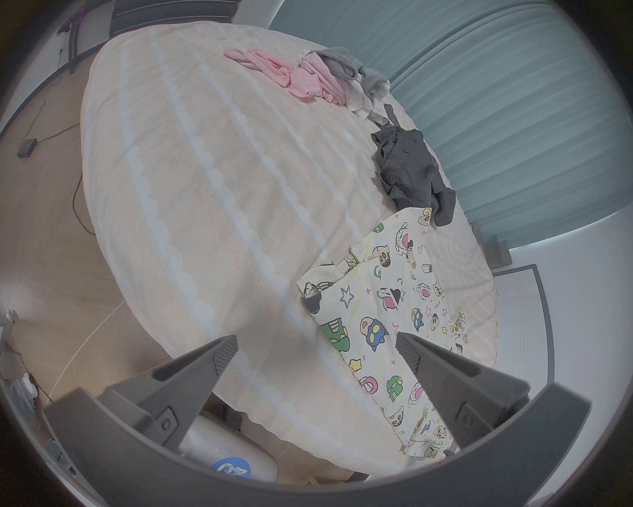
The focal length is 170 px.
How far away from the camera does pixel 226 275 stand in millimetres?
151

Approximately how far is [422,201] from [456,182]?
134.0 centimetres

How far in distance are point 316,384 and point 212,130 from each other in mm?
339

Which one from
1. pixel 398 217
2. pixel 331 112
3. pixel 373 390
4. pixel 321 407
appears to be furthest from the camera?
pixel 331 112

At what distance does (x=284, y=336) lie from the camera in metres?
0.17

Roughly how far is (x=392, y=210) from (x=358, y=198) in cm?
10.3

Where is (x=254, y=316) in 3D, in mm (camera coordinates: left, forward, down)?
(60, 156, 61)

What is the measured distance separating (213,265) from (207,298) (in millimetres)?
31

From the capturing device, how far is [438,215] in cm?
41.1

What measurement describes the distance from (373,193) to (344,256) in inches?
6.49

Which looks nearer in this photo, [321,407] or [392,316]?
[321,407]

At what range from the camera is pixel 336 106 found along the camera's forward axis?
0.36 m

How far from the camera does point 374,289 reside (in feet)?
0.74

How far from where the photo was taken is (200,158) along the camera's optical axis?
0.521 ft

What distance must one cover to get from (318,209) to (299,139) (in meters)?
0.13

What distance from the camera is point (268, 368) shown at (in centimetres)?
15.0

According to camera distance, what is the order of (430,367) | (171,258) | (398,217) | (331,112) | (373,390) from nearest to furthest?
(430,367)
(171,258)
(373,390)
(398,217)
(331,112)

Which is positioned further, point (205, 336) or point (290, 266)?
point (290, 266)

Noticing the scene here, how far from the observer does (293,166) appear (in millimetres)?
230

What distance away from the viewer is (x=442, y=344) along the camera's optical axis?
1.064 feet

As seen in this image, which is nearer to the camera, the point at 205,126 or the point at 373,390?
the point at 205,126

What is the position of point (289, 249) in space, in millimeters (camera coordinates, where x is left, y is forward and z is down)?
(30, 194, -5)

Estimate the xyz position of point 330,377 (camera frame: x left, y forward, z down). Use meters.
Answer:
(-0.018, 0.178, 0.149)
